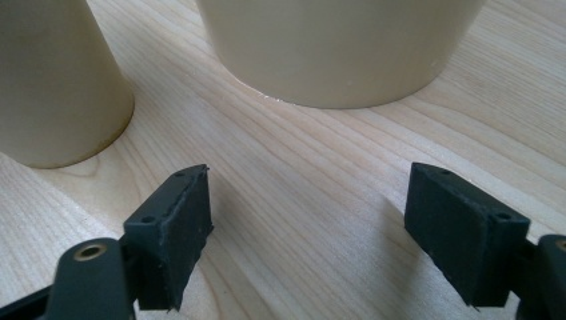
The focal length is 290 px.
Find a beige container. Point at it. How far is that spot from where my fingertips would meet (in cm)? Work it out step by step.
Where the fingertips would meet: pixel (305, 176), depth ≈ 11.2 cm
Beige container: pixel (329, 54), depth ≈ 10.6 cm
Forward = object depth − fingertip depth = 10.6 − 11.2 = -0.6 cm
Right of the fingertips ≈ 0.8 cm
Down from the fingertips ≈ -4.5 cm
Distance = √(forward² + right² + down²) = √((-0.6)² + 0.8² + (-4.5)²) = 4.6 cm
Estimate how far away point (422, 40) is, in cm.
10.6
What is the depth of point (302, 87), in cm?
12.2
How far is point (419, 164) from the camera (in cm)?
8.5
